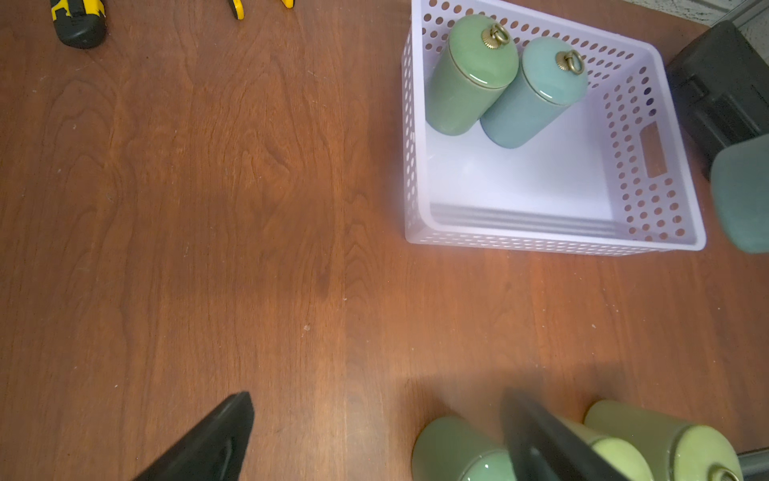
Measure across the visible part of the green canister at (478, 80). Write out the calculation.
True span ≈ 7.3 cm
Edge pixels: (438, 63), (502, 91)
Apparent span = √((502 − 438)² + (91 − 63)²) = 70 px
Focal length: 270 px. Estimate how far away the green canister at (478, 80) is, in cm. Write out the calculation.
Distance = focal length × true span / apparent span = 270 × 7.3 / 70 = 28.2 cm
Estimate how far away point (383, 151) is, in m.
0.320
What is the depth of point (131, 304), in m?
0.235
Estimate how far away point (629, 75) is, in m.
0.373
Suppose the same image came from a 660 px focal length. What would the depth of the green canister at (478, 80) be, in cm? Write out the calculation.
Distance = focal length × true span / apparent span = 660 × 7.3 / 70 = 68.8 cm
